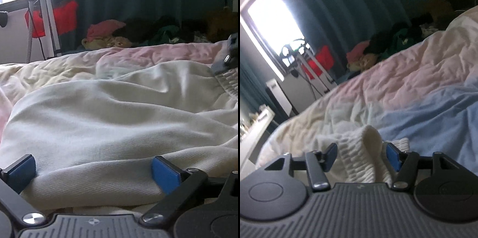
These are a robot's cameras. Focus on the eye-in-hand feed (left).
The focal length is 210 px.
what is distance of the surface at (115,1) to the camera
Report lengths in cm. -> 147.1cm
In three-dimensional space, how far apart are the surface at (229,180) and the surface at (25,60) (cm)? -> 178.1cm
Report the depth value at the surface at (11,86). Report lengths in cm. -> 47.3cm
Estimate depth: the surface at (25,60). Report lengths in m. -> 1.566m
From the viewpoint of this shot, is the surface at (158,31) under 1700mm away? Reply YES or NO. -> YES
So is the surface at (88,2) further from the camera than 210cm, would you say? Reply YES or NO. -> NO
